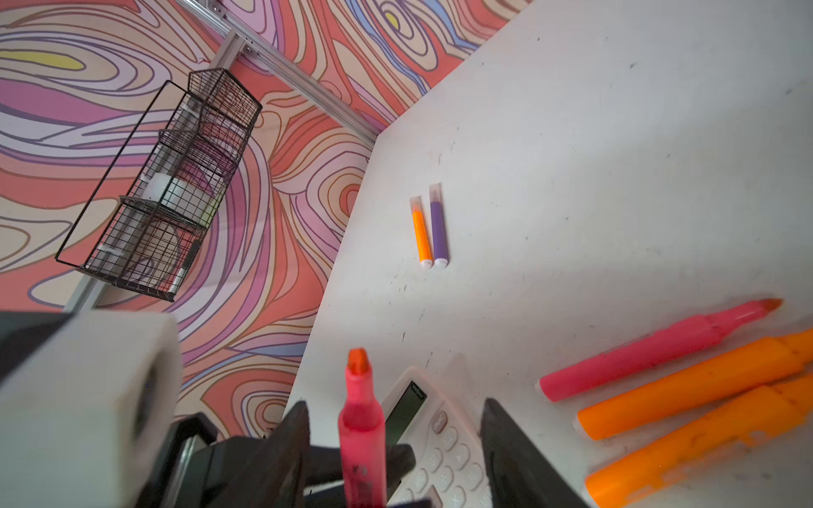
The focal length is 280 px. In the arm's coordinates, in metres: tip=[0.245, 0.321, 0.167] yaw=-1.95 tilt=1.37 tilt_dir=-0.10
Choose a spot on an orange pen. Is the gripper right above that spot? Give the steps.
Orange pen: pixel (616, 480)
Going straight down, the gripper lands at: (386, 415)
Gap right in the picture ~ 0.009 m
Gap up in the picture ~ -0.007 m
Picture right, in the arm's axes = (cos(yaw), sin(yaw)) = (cos(-1.95), sin(-1.95)) = (-0.370, -0.929)
Picture up, in the arm's axes = (-sin(yaw), cos(yaw)) = (0.929, -0.370)
Move = gap right * picture right + gap up * picture up = 0.009 * (-0.370, -0.929) + (-0.007) * (0.929, -0.370) = (-0.010, -0.006) m
Target = tip + move = (0.245, 0.321) + (-0.010, -0.006) = (0.235, 0.315) m
Distance to move = sqrt((-0.010)**2 + (-0.006)**2) = 0.012 m
Lined up (within 0.02 m)? 0.012 < 0.02, so yes
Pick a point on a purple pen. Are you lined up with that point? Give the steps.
Purple pen: pixel (436, 203)
Going straight down, the gripper lands at: (386, 415)
Gap right in the picture ~ -0.067 m (measured parallel to the ground, though from here the point appears right of the landing spot)
Gap up in the picture ~ 0.289 m
Picture right, in the arm's axes = (cos(yaw), sin(yaw)) = (cos(-1.95), sin(-1.95)) = (-0.370, -0.929)
Picture up, in the arm's axes = (-sin(yaw), cos(yaw)) = (0.929, -0.370)
Move = gap right * picture right + gap up * picture up = -0.067 * (-0.370, -0.929) + 0.289 * (0.929, -0.370) = (0.293, -0.045) m
Target = tip + move = (0.245, 0.321) + (0.293, -0.045) = (0.538, 0.276) m
Distance to move = sqrt(0.293**2 + (-0.045)**2) = 0.296 m
Lined up (within 0.02 m)? 0.296 >= 0.02, so no
